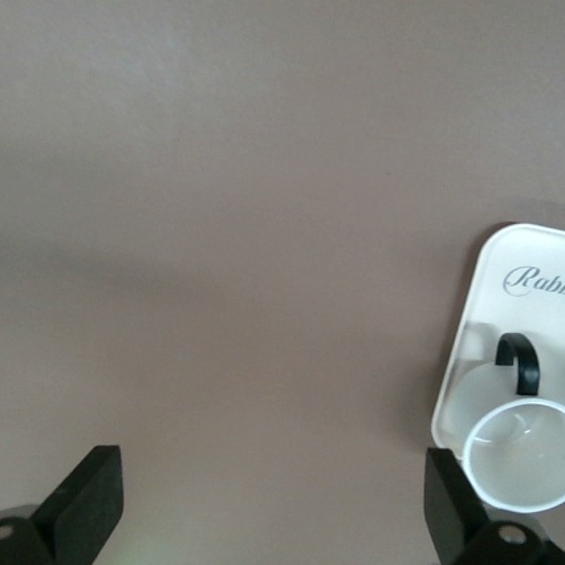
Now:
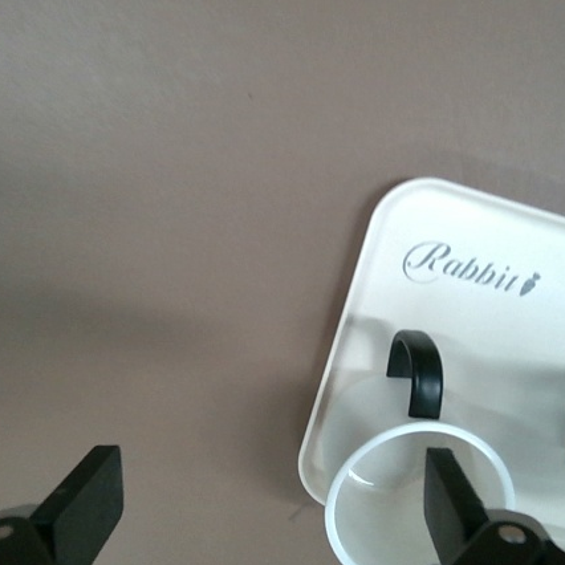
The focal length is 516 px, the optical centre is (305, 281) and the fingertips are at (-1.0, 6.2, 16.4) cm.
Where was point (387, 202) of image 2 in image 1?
[491, 242]
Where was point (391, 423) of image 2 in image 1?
[503, 400]
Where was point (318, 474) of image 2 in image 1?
[447, 435]
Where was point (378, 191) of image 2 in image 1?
[483, 234]
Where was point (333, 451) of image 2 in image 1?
[463, 420]
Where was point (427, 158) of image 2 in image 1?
[519, 206]
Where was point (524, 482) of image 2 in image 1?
out of view
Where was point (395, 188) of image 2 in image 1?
[497, 232]
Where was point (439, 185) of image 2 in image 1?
[530, 227]
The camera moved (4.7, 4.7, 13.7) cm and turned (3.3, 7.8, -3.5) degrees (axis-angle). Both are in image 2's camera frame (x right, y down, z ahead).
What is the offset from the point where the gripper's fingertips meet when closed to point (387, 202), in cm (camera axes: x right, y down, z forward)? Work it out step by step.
In image 1: (491, 242)
Lens distortion: small
Without the rotation = (491, 242) rotated by (-3.3, -7.8, 3.5) degrees = (416, 282)
Shift in y = 282 − 202 = 80 px
Pixels from centre = 282 − 281 = 1 px
Depth = (focal length × move down − pixels from centre × move ahead) / shift = (516 × 4.7 − 1 × 13.7) / 80 = (2425.2 − 13.7) / 80 = 2411.5 / 80 = 30.1 cm
Right of the camera = (x − centre x) × depth / focal length = (387 − 305) × 30.1 / 516 = 4.8 cm
Down from the camera = (y − centre y) × depth / focal length = (202 − 281) × 30.1 / 516 = -4.6 cm
Offset = (right, down, depth) − fingertips = (4.8, -4.6, 30.1) − (-1.0, 6.2, 16.4) = (5.8, -10.8, 13.7) cm
Would closing now pinch that exact spot? no
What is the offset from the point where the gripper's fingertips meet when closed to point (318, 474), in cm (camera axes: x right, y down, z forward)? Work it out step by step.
In image 1: (447, 435)
Lens distortion: small
Without the rotation = (447, 435) rotated by (-3.3, -7.8, 3.5) degrees = (365, 470)
Shift in x = 365 − 318 = 47 px
Pixels from centre = 365 − 305 = 60 px
Depth = (focal length × move right − pixels from centre × move ahead) / shift = (516 × 4.7 − 60 × 13.7) / 47 = (2425.2 − 822) / 47 = 1603.2 / 47 = 34.1 cm
Right of the camera = (x − centre x) × depth / focal length = (318 − 305) × 34.1 / 516 = 0.9 cm
Down from the camera = (y − centre y) × depth / focal length = (474 − 281) × 34.1 / 516 = 12.8 cm
Offset = (right, down, depth) − fingertips = (0.9, 12.8, 34.1) − (-1.0, 6.2, 16.4) = (1.9, 6.6, 17.7) cm
Would closing now pinch that exact spot? no
